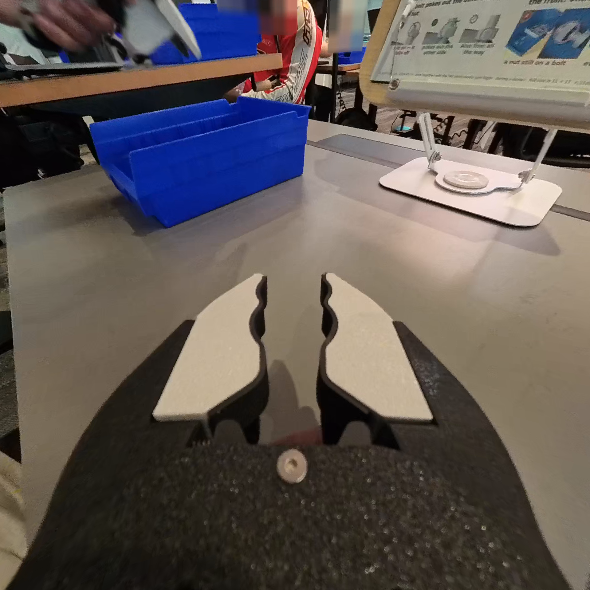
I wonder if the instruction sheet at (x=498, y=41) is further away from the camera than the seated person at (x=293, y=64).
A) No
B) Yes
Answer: A
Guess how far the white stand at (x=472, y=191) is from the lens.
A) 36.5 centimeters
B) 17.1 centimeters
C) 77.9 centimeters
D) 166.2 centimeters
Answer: A
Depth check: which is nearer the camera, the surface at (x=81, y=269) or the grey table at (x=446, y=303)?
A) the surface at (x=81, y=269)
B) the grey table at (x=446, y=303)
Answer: B
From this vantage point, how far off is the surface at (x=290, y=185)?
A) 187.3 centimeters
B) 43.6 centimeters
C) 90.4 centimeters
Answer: B
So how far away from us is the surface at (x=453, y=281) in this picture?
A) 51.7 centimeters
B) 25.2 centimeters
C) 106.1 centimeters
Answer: B
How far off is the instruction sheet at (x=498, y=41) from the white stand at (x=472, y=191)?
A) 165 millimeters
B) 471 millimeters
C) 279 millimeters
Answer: A
